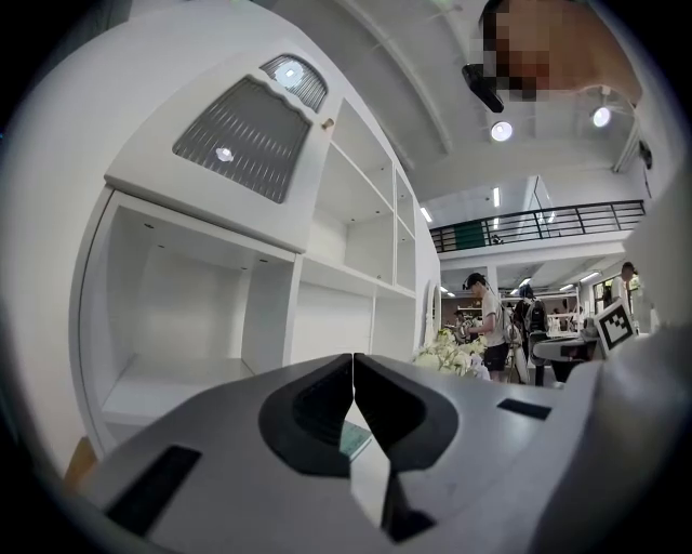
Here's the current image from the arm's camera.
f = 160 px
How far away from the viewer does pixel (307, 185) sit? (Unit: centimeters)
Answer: I'd estimate 27.1 cm.
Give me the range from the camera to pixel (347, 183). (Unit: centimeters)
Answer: I'd estimate 49.8 cm.
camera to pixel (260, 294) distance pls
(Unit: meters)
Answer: Pixel (260, 294) sits about 0.316 m away.
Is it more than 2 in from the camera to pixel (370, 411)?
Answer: yes
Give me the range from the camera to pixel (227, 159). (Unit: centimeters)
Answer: About 16.8 cm from the camera.
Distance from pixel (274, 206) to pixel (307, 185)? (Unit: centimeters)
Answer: About 8.7 cm apart.
